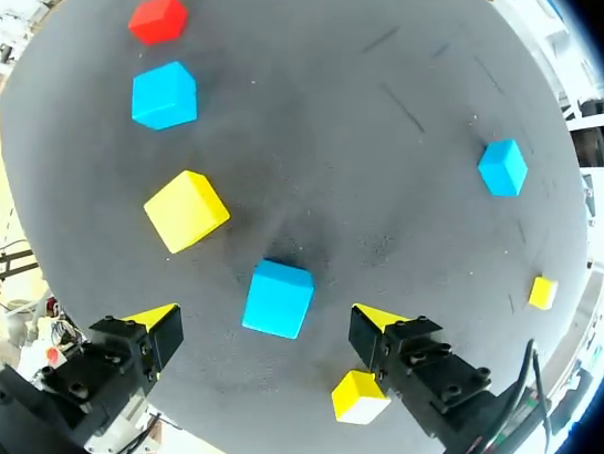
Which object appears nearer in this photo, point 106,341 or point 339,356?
point 106,341

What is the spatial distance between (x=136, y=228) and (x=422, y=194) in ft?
0.624

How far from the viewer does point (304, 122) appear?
0.421 ft

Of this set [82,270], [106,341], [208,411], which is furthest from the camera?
[208,411]

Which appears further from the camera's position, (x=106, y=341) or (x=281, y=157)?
(x=281, y=157)

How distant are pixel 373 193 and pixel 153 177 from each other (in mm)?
138

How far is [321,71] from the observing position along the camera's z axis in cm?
12.5

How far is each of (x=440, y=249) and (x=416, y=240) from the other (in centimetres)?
2.4

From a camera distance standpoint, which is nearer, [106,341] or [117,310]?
[106,341]

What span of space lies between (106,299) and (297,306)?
0.155 metres

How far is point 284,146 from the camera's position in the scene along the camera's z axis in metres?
0.129

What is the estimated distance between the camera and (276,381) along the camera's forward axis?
0.147m

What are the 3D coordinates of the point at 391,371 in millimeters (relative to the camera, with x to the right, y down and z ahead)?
(33, 50, 67)

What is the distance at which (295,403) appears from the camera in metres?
0.152

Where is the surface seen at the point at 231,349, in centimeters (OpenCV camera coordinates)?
(-4.7, 8.6, 14.2)

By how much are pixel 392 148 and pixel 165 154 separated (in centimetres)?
14.3

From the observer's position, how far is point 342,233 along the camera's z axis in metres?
0.137

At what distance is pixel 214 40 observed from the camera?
0.116 meters

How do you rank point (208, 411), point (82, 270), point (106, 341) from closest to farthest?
point (106, 341) → point (82, 270) → point (208, 411)

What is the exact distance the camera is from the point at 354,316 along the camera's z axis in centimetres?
10.3

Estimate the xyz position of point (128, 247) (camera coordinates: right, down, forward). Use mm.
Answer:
(-118, 15, 129)

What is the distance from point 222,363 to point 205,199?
121mm

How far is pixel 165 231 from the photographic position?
0.100 m
